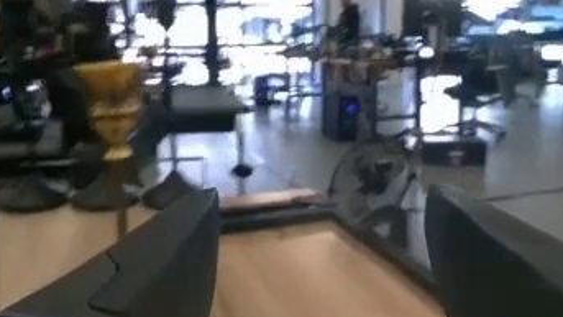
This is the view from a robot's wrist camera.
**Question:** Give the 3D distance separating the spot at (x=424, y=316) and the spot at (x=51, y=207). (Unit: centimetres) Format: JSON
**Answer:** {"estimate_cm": 42.4}

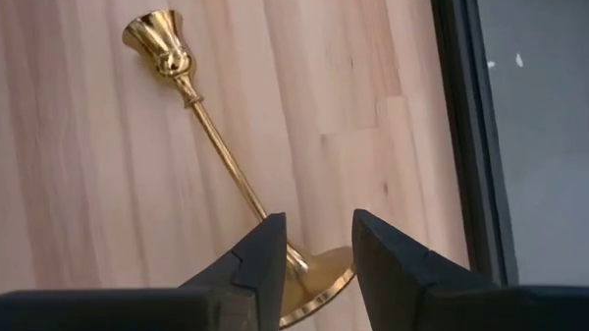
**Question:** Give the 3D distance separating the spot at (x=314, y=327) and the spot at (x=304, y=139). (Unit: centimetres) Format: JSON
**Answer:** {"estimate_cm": 12.2}

